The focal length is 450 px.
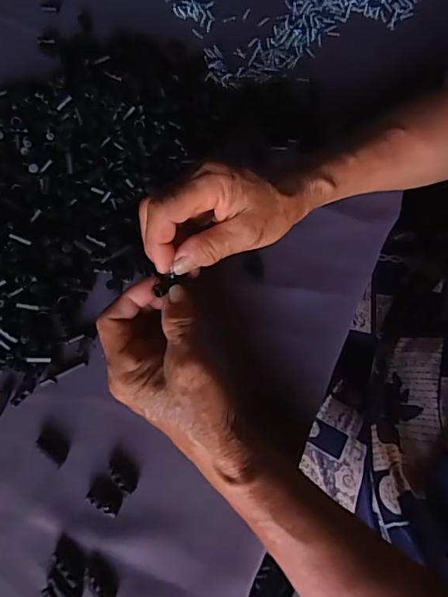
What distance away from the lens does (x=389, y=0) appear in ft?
1.475

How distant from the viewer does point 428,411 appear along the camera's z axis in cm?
35.9

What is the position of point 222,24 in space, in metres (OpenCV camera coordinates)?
(-0.001, -0.293, 0.447)

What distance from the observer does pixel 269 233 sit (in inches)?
11.64

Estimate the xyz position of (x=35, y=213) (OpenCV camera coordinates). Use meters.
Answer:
(-0.158, -0.073, 0.372)

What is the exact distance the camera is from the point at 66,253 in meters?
0.364

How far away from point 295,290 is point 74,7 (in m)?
0.392

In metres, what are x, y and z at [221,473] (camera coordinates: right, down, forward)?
(-0.002, 0.102, 0.283)

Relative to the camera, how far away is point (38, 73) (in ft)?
1.444

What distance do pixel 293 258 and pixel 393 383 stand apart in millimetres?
134

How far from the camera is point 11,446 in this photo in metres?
0.343

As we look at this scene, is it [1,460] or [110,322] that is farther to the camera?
[1,460]

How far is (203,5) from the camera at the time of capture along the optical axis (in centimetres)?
45.4

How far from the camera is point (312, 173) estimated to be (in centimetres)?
31.0

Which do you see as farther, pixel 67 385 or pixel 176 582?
pixel 67 385

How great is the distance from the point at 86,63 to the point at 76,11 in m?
0.088

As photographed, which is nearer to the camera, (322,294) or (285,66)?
(322,294)

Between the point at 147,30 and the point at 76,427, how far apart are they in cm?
39.3

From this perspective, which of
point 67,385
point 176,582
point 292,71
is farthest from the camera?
point 292,71

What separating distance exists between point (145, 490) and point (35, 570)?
8.3 centimetres

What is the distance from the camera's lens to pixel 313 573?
0.281 meters

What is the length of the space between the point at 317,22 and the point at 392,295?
300 millimetres

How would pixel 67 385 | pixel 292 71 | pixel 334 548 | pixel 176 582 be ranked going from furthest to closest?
pixel 292 71 > pixel 67 385 > pixel 176 582 > pixel 334 548
